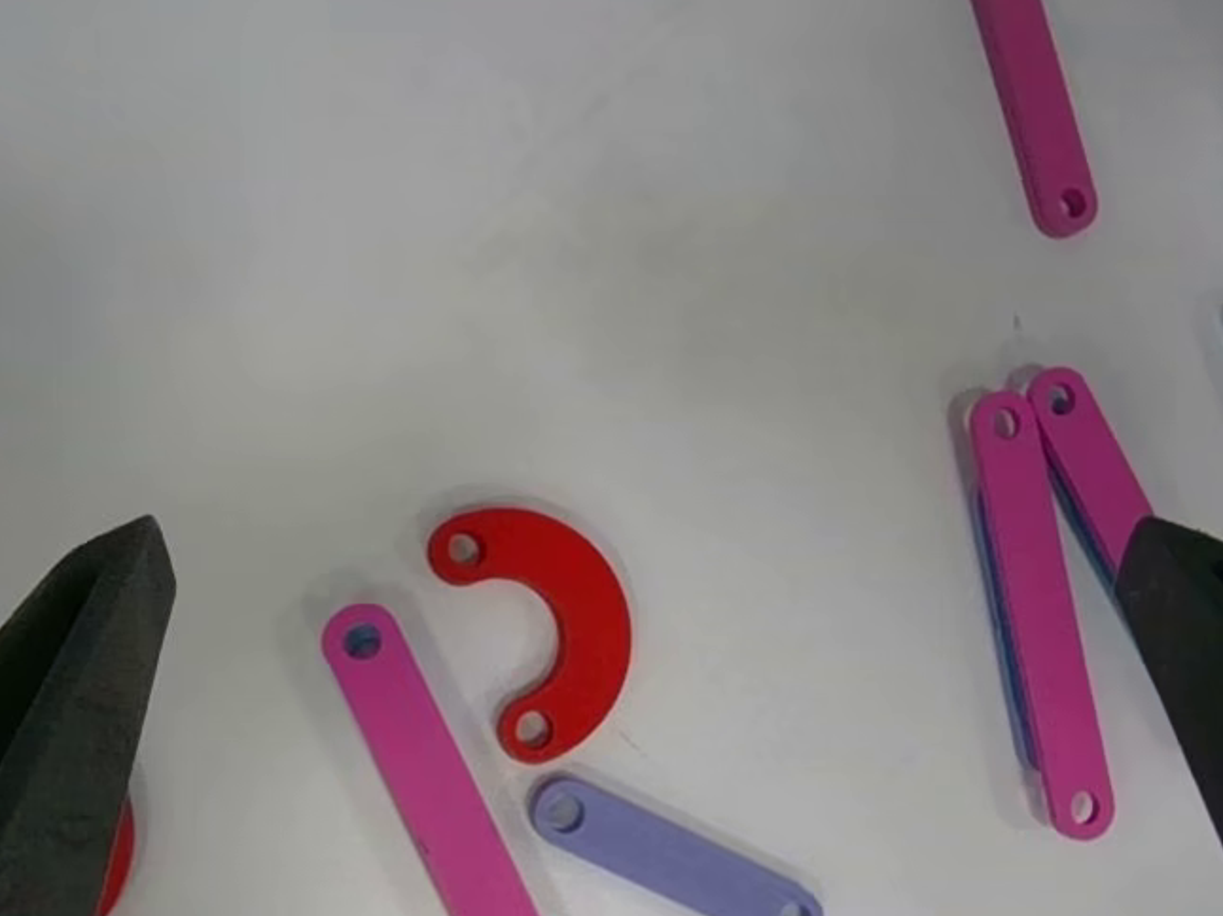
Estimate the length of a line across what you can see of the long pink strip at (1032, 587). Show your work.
Real size: about 13.0 cm
Edges: (993, 394), (1084, 839)
Size in the image = sqrt((1084 - 993)^2 + (839 - 394)^2) = 454 px
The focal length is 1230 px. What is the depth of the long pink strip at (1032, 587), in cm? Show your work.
Depth = focal length * real size / size in the image = 1230 * 13.0 / 454 = 35.2 cm
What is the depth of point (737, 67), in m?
0.35
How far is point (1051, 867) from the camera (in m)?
0.36
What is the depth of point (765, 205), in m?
0.35
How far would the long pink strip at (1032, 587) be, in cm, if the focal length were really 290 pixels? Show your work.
Depth = focal length * real size / size in the image = 290 * 13.0 / 454 = 8.3 cm
